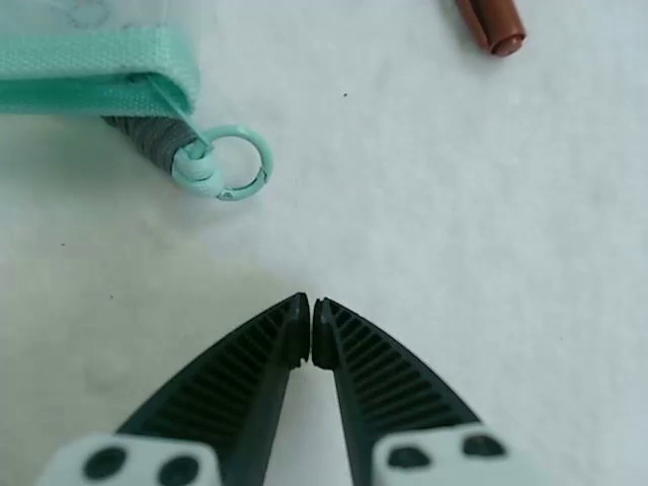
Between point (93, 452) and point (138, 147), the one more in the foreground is point (93, 452).
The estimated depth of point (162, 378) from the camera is 5.5 in.
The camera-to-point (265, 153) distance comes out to 5.5 in.
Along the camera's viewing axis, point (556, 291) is 5.6 in out.
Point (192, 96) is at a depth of 5.0 in.
